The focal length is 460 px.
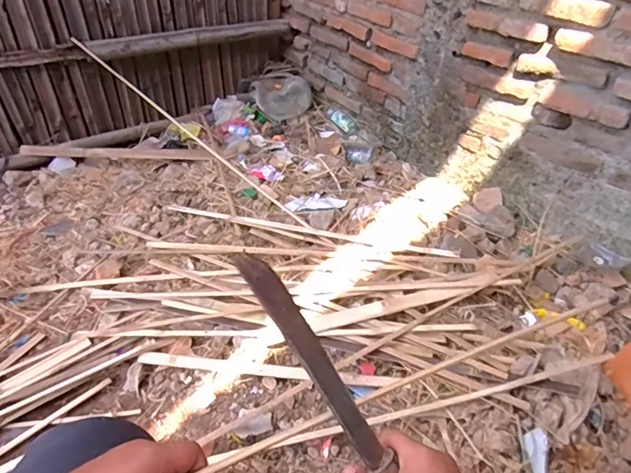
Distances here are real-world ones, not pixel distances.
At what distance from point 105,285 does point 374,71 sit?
1.092 m

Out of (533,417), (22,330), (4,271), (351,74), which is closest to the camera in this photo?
(533,417)

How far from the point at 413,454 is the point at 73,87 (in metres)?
1.549

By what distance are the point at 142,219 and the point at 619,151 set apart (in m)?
1.267

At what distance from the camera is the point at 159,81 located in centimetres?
163.1

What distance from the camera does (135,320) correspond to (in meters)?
1.052

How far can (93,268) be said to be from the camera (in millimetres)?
1184

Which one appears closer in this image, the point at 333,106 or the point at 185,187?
the point at 185,187

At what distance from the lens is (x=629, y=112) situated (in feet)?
3.614

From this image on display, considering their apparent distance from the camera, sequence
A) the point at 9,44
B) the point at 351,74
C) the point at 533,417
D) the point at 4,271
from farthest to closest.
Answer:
the point at 351,74
the point at 9,44
the point at 4,271
the point at 533,417

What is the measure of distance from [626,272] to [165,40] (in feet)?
5.126

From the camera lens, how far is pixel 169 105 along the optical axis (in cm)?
170.9

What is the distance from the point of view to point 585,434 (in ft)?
2.783

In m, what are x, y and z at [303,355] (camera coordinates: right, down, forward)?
(-0.010, 0.100, 0.384)

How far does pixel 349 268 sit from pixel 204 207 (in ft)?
1.714

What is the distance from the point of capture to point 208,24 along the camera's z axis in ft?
5.421

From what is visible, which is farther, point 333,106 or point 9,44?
point 333,106

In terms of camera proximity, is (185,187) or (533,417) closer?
(533,417)

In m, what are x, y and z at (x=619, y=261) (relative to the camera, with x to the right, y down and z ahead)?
(0.788, 0.065, 1.188)

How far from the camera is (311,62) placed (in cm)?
183.1

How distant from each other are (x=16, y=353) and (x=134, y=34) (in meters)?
1.038

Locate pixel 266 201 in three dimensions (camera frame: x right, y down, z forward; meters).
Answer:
(-0.150, -0.109, 1.401)

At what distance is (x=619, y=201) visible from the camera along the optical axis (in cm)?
117.0
